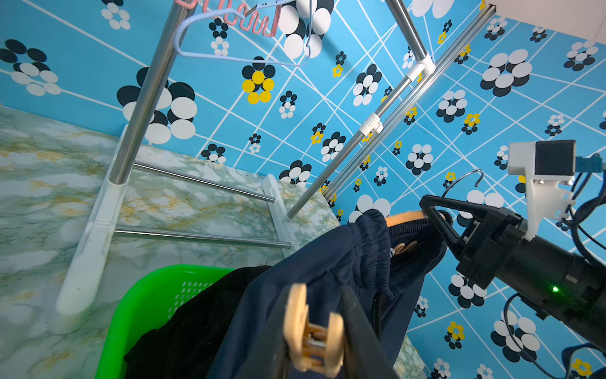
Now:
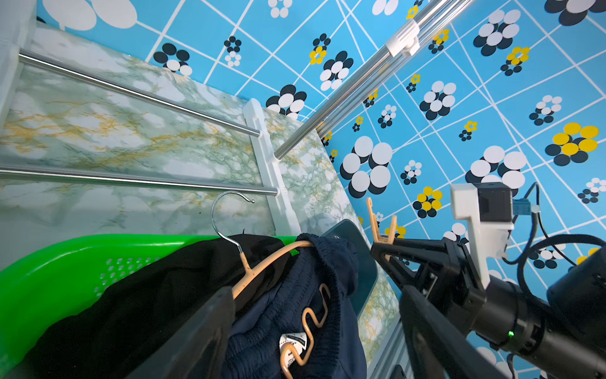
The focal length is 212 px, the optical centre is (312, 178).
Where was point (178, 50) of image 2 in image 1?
[217, 147]
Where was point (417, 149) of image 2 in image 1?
[410, 200]
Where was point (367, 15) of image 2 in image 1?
[350, 106]
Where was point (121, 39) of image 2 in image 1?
[183, 145]
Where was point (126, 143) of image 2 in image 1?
[184, 213]
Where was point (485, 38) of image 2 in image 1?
[444, 110]
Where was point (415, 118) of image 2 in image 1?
[404, 175]
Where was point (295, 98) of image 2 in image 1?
[302, 169]
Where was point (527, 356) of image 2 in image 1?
moved
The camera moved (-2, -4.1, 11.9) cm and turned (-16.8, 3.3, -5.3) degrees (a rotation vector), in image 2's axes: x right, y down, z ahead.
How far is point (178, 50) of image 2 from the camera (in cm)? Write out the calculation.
Same point in image 1: (217, 147)
Lens distortion: small, but non-square pixels can throw off triangulation
Depth by eye ≈ 45.0 cm
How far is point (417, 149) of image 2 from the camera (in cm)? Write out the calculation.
Same point in image 1: (410, 200)
Lens distortion: small
Corrected for the turn = (410, 200) rotated by (16.8, -3.3, 5.3) degrees = (397, 146)
Disparity in x = 397 - 417 = -20 px
Pixels from centre = 397 - 312 = 85 px
Depth = (focal length · move right - pixels from centre · move ahead) / disparity = (212 · (-2) - 85 · 11.9) / (-20) = (-424 - 1011.5) / (-20) = -1435.5 / (-20) = 71.8 cm
